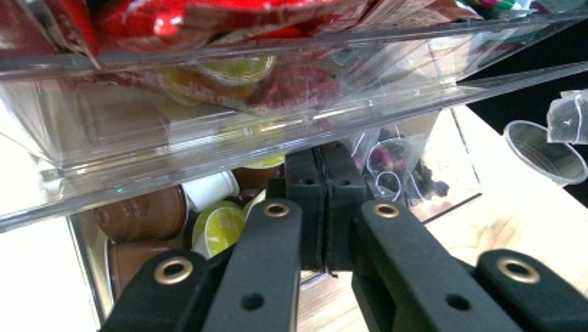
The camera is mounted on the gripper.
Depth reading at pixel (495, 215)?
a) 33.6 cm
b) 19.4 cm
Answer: a
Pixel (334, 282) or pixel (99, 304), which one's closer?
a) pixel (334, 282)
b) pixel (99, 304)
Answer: b
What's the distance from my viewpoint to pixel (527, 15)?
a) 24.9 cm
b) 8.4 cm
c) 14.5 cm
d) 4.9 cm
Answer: c
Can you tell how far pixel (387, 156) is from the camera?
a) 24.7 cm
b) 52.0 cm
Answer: a
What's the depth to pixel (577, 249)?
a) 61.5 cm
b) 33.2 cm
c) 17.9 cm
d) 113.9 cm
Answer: b
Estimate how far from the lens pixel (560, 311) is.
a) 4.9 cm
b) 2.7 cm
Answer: a
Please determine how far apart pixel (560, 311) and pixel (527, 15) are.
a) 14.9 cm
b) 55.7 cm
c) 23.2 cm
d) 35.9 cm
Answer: a
